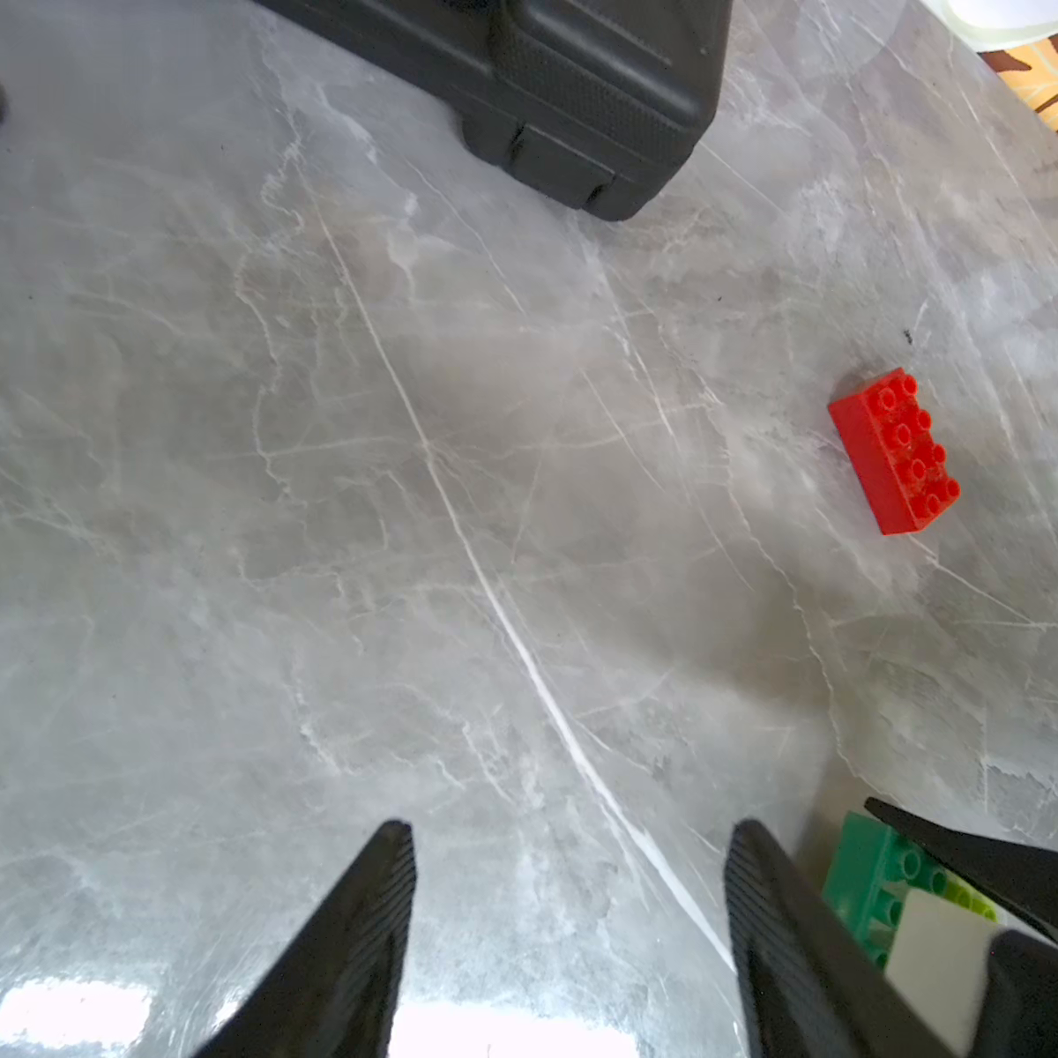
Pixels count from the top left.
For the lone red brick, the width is 38 millimetres.
